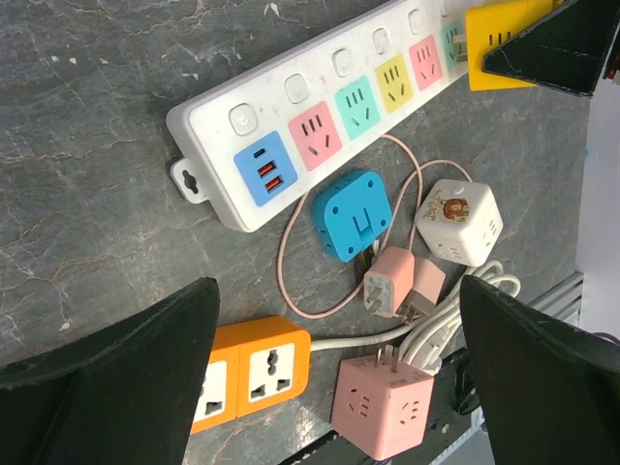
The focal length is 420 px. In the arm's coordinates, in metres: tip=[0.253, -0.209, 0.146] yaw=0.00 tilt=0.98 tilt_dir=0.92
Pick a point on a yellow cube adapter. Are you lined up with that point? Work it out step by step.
Yellow cube adapter: pixel (497, 21)
Where the gripper would land, going straight down: (185, 239)
Gap right in the image ≈ 0.197 m
Gap up in the image ≈ 0.143 m
Image right, in the arm's axes = (cos(yaw), sin(yaw)) = (cos(0.00), sin(0.00)) = (1.000, 0.000)
Image up, in the arm's axes = (-sin(yaw), cos(yaw)) = (0.000, 1.000)
Move = gap right × image right + gap up × image up = 0.197 × (1.000, 0.000) + 0.143 × (0.000, 1.000) = (0.197, 0.143) m
Target = tip + move = (0.253, -0.209) + (0.197, 0.143) = (0.450, -0.066) m
Distance to move = √(0.197² + 0.143²) = 0.243 m
Lined up (within 0.02 m)? 0.243 ≥ 0.02, so no
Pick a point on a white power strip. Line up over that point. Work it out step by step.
White power strip: pixel (280, 125)
Where the gripper would land, going straight down: (185, 239)
Gap right in the image ≈ 0.048 m
Gap up in the image ≈ 0.066 m
Image right, in the arm's axes = (cos(yaw), sin(yaw)) = (cos(0.00), sin(0.00)) = (1.000, 0.000)
Image up, in the arm's axes = (-sin(yaw), cos(yaw)) = (0.000, 1.000)
Move = gap right × image right + gap up × image up = 0.048 × (1.000, 0.000) + 0.066 × (0.000, 1.000) = (0.048, 0.066) m
Target = tip + move = (0.253, -0.209) + (0.048, 0.066) = (0.301, -0.143) m
Distance to move = √(0.048² + 0.066²) = 0.082 m
Lined up before the move (within 0.02 m)? 0.082 ≥ 0.02, so no
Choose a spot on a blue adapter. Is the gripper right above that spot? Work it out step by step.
Blue adapter: pixel (352, 215)
Where the gripper would land, going straight down: (185, 239)
Gap right in the image ≈ 0.122 m
Gap up in the image ≈ 0.005 m
Image right, in the arm's axes = (cos(yaw), sin(yaw)) = (cos(0.00), sin(0.00)) = (1.000, 0.000)
Image up, in the arm's axes = (-sin(yaw), cos(yaw)) = (0.000, 1.000)
Move = gap right × image right + gap up × image up = 0.122 × (1.000, 0.000) + 0.005 × (0.000, 1.000) = (0.122, 0.005) m
Target = tip + move = (0.253, -0.209) + (0.122, 0.005) = (0.375, -0.204) m
Distance to move = √(0.122² + 0.005²) = 0.122 m
Lined up (within 0.02 m)? 0.122 ≥ 0.02, so no
